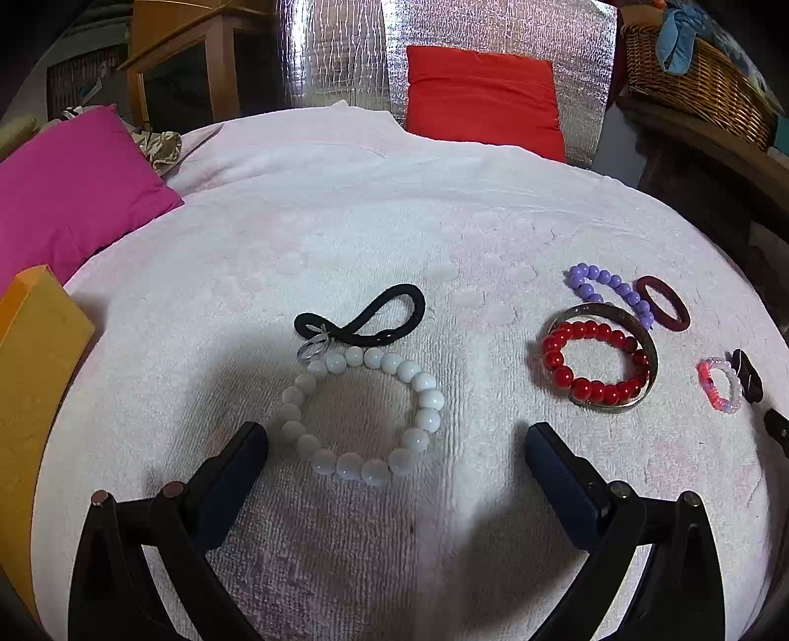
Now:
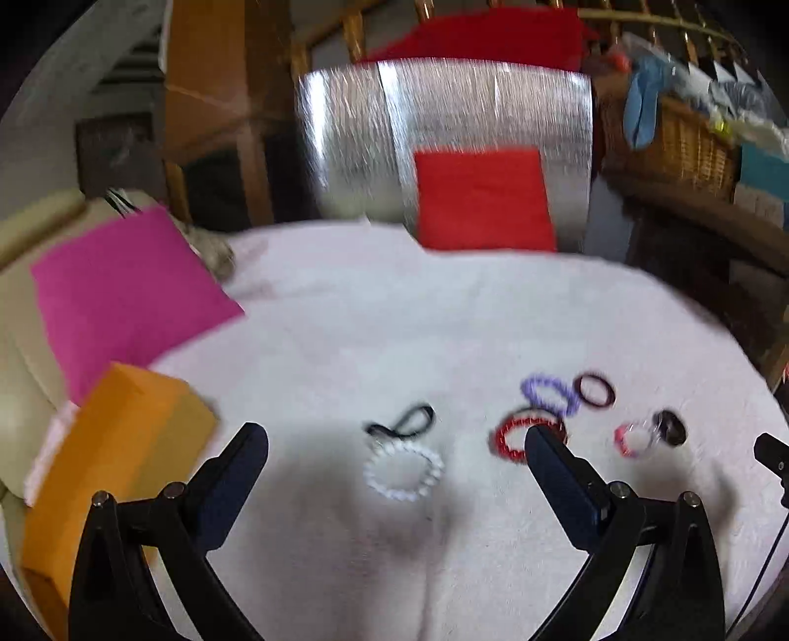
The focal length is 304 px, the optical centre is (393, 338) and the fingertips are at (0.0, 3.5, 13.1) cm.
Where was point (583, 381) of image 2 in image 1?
[647, 287]
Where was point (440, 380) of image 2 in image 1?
[435, 257]
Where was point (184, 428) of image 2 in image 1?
[44, 336]
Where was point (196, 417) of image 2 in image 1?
[59, 320]
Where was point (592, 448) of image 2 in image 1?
[680, 388]
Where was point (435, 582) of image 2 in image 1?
out of view
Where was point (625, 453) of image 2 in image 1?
[716, 401]
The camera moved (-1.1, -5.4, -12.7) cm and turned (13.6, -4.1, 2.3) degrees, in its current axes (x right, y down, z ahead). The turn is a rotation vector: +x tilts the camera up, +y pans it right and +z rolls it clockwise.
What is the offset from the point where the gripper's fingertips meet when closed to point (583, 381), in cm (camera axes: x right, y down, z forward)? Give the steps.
Match in image 1: (647, 287)
Lens distortion: too large to triangulate
Estimated depth ~ 28.6 cm
Right of the camera ~ 20.9 cm
Down from the camera ~ 4.8 cm
Offset = (right, down, depth) - fingertips = (20.9, 4.8, 28.6) - (0.0, 3.5, 13.1) = (20.9, 1.3, 15.5) cm
Between the fingers? no
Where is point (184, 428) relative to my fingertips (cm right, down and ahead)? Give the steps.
Match in image 1: (44, 336)
Lens distortion: too large to triangulate
Estimated depth ~ 21.8 cm
Right of the camera ~ -19.0 cm
Down from the camera ~ 8.1 cm
Offset = (right, down, depth) - fingertips = (-19.0, 8.1, 21.8) - (0.0, 3.5, 13.1) = (-19.0, 4.6, 8.7) cm
Between the fingers? no
